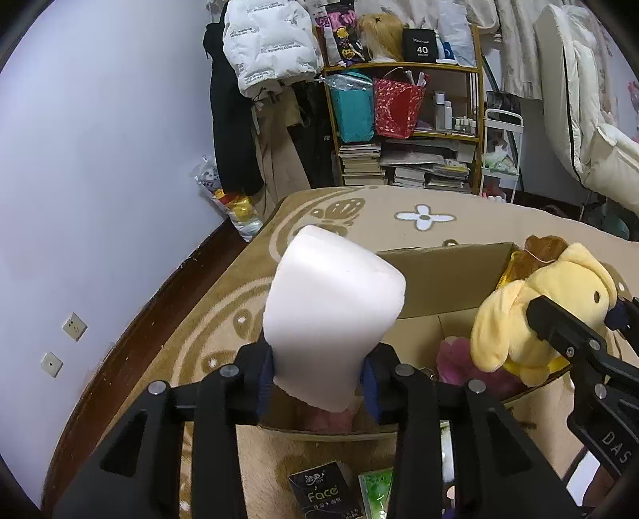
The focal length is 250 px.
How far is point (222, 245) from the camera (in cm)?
124.4
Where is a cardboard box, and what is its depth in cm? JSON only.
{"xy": [449, 282], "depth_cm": 22.5}
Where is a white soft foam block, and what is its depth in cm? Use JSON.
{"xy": [334, 300], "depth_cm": 8.6}
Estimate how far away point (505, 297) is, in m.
0.11
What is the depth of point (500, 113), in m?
0.67
